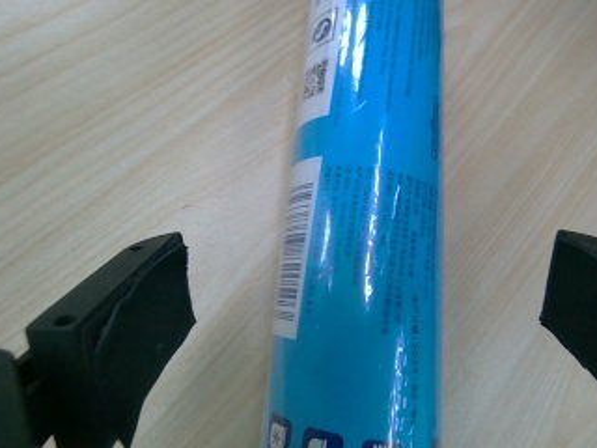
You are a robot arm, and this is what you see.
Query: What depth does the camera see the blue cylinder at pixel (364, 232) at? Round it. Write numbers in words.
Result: five inches
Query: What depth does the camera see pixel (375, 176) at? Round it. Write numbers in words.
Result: five inches
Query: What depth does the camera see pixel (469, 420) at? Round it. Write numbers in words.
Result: seven inches
